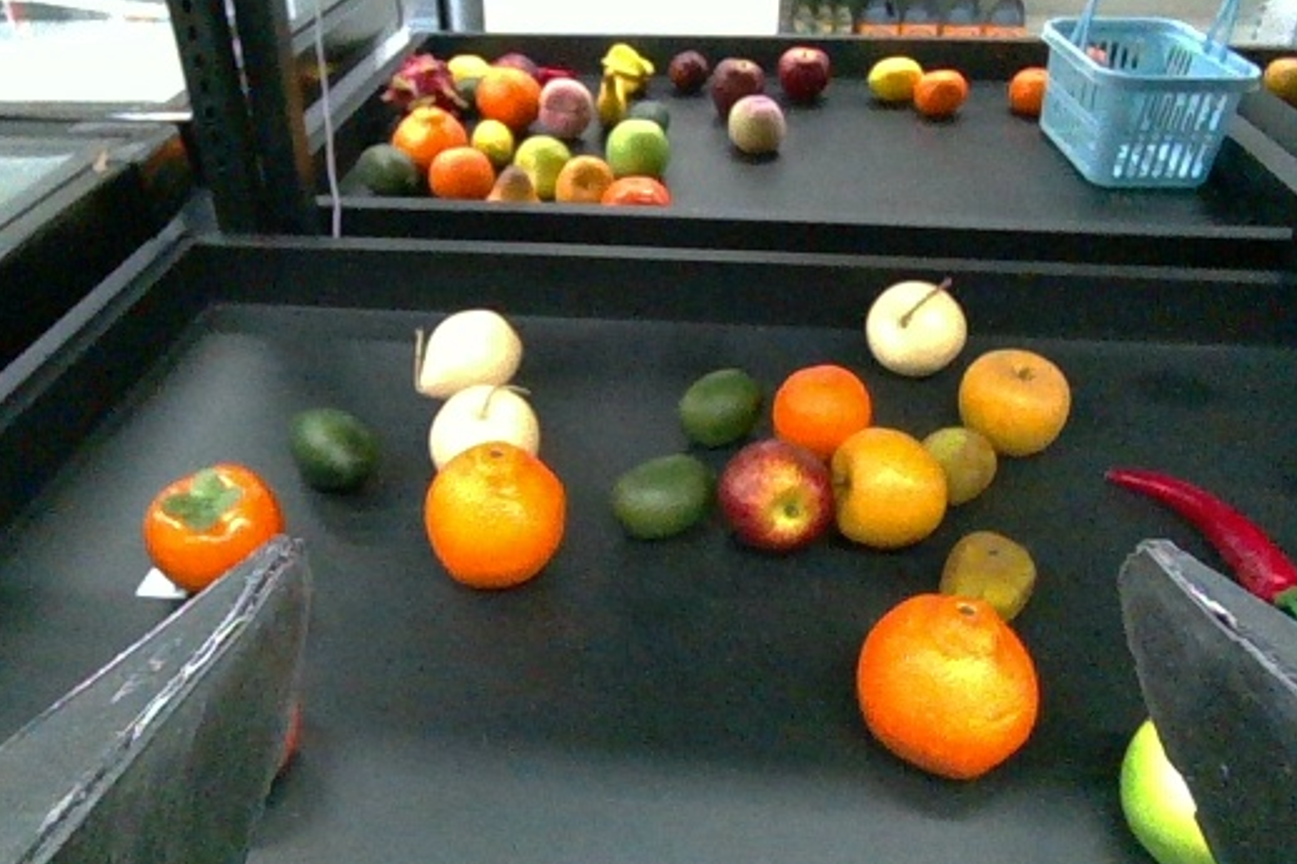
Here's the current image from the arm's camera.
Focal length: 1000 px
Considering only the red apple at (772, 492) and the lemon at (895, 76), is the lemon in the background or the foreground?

The background

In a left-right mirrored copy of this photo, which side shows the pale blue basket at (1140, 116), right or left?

Left

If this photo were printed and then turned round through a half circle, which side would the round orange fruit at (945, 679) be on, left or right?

Left

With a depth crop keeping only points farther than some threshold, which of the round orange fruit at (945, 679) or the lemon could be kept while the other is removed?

The lemon

